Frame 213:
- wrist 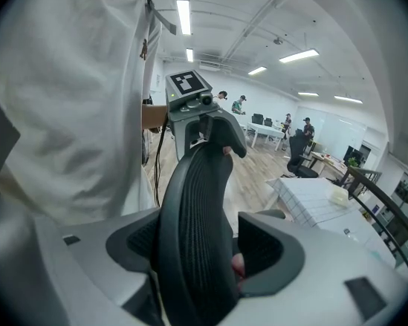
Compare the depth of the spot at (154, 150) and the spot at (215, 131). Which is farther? The spot at (154, 150), it's more distant.
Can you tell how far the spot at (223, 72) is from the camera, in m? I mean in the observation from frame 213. 4.60 m.
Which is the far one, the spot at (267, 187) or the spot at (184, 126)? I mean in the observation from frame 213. The spot at (267, 187), it's more distant.
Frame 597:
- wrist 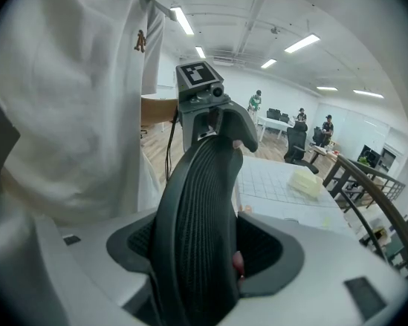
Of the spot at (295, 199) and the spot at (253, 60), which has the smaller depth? The nearer one is the spot at (295, 199).
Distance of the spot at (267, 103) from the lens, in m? It's about 5.01 m away.
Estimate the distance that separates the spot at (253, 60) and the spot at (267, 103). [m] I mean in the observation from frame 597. ~2.35 m
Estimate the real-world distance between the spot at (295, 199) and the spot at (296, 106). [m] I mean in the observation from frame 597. About 6.92 m apart.
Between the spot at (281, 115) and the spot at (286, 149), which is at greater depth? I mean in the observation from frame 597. The spot at (281, 115) lies farther out.
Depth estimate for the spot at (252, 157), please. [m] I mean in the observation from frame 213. About 3.12 m.
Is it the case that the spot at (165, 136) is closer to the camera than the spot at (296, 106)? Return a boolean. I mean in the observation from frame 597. True
